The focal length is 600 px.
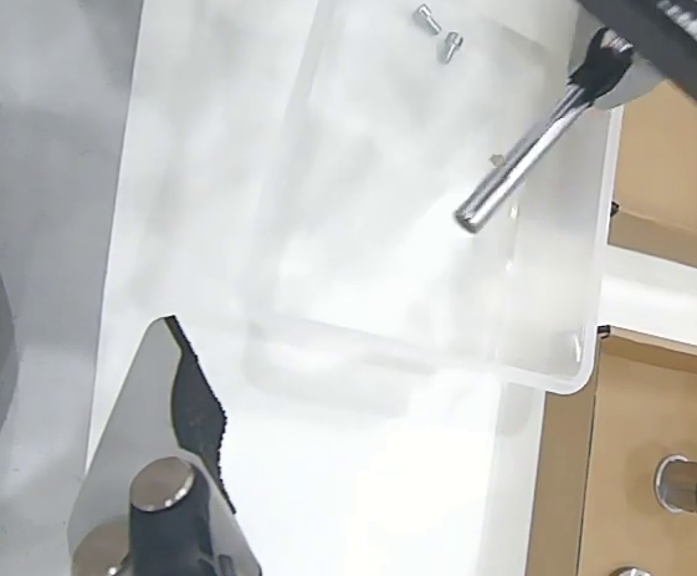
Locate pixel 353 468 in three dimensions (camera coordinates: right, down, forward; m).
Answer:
(0.003, 0.104, 0.361)

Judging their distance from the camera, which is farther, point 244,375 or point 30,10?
point 30,10

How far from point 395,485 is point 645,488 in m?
0.194

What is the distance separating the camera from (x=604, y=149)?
339 mm

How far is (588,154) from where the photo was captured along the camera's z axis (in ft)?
1.166

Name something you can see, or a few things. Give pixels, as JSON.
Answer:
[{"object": "tray", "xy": [424, 346]}]

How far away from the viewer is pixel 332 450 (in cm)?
36.0

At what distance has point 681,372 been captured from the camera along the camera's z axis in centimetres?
42.7

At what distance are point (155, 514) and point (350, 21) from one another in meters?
0.373

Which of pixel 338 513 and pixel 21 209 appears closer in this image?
pixel 338 513

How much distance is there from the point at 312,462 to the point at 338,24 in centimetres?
27.2

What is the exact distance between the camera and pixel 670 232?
0.359 metres

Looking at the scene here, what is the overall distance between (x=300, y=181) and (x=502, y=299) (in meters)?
0.157

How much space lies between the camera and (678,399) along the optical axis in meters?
0.425

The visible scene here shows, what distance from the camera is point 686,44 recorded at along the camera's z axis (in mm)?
156

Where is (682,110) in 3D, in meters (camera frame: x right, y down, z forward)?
(0.294, -0.159, 0.475)

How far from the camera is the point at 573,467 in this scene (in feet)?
1.115

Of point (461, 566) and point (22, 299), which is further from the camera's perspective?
point (22, 299)
